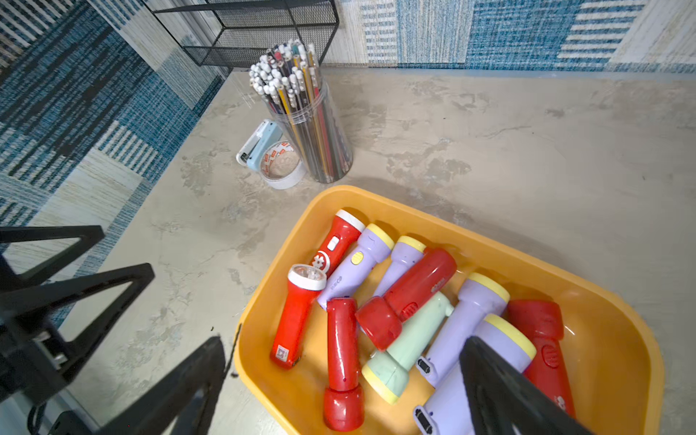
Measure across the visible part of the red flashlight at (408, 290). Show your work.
True size ≈ 12.2 cm
Edges: (367, 335), (446, 251)
Apparent size = sqrt((446 - 367)^2 + (335 - 251)^2) = 115 px
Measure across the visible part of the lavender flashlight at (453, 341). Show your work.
True size ≈ 12.1 cm
Edges: (428, 382), (493, 281)
Apparent size = sqrt((493 - 428)^2 + (382 - 281)^2) = 120 px
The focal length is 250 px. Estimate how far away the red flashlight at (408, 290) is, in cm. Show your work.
Depth = focal length * true size / apparent size = 250 * 12.2 / 115 = 26.5 cm
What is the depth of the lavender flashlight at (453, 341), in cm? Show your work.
Depth = focal length * true size / apparent size = 250 * 12.1 / 120 = 25.2 cm
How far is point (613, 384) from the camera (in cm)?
21.6
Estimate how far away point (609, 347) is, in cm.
22.7
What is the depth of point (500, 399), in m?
0.074
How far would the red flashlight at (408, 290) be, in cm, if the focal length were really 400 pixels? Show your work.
Depth = focal length * true size / apparent size = 400 * 12.2 / 115 = 42.4 cm
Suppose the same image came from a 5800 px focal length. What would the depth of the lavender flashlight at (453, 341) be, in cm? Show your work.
Depth = focal length * true size / apparent size = 5800 * 12.1 / 120 = 584.8 cm
